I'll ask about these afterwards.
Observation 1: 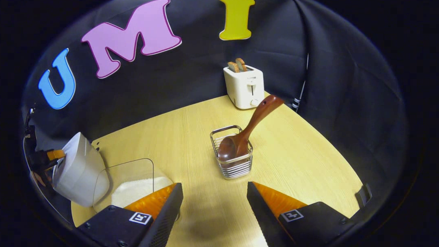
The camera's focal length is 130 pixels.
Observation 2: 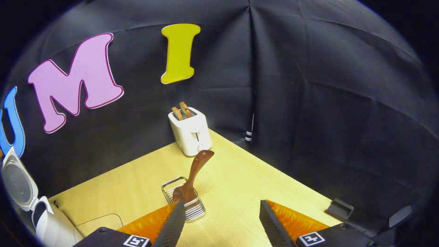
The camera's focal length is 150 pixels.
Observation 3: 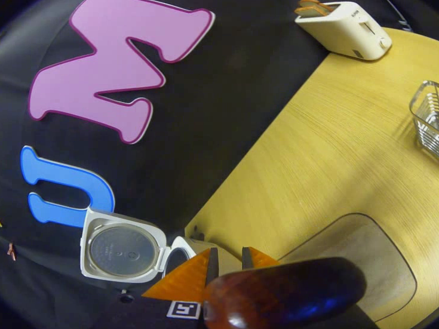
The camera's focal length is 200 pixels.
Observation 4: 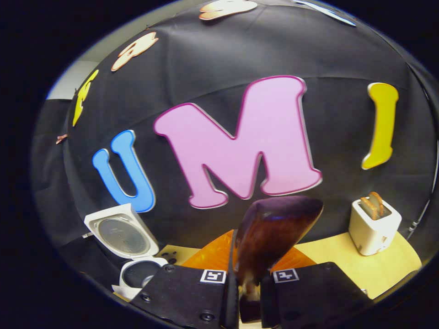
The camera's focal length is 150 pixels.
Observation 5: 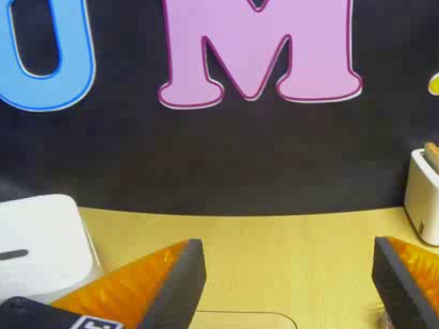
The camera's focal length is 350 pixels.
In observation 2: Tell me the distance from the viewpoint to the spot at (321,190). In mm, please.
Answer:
550 mm
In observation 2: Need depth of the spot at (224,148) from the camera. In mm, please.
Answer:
614 mm
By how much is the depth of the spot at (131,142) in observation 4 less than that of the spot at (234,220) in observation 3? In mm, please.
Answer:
190 mm
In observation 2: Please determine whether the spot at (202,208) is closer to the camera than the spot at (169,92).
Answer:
Yes
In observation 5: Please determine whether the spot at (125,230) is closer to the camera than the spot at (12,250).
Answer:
No
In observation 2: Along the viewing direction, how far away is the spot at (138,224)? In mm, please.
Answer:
79 mm
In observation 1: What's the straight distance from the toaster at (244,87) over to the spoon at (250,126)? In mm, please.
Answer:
266 mm
